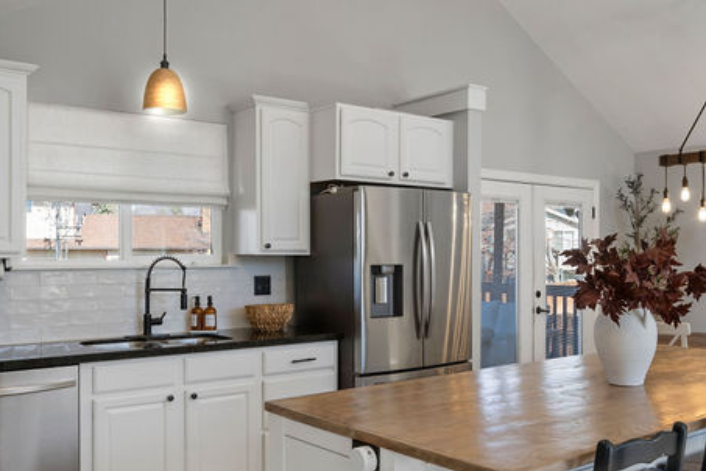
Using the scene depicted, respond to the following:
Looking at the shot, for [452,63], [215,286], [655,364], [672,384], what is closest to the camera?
[672,384]

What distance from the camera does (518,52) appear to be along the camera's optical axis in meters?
6.25

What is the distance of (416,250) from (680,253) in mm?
3525

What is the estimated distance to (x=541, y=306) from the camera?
20.3ft

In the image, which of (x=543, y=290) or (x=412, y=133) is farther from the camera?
(x=543, y=290)

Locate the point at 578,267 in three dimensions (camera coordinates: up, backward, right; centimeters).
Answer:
(-11, -269, 80)

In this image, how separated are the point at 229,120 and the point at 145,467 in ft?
6.58

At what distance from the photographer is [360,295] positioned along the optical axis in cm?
428

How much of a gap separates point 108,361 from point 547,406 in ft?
7.13

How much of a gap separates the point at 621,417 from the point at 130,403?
240cm

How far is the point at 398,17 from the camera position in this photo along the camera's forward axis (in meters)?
5.50

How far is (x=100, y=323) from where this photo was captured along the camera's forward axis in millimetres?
4234

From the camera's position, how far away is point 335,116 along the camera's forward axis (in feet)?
14.5

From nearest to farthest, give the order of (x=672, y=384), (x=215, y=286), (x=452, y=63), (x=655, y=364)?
(x=672, y=384)
(x=655, y=364)
(x=215, y=286)
(x=452, y=63)

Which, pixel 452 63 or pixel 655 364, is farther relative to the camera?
pixel 452 63

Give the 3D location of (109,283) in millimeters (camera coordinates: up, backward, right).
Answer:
(-256, -4279, -1306)

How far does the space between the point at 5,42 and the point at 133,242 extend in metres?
1.19

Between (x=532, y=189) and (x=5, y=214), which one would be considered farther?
(x=532, y=189)

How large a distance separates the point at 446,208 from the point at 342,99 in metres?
1.11

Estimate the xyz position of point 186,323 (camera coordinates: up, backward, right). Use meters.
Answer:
(-0.50, -4.49, -0.94)

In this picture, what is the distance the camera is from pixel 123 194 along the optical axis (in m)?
4.26

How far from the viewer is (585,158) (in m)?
6.67

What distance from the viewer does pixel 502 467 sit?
5.56 ft
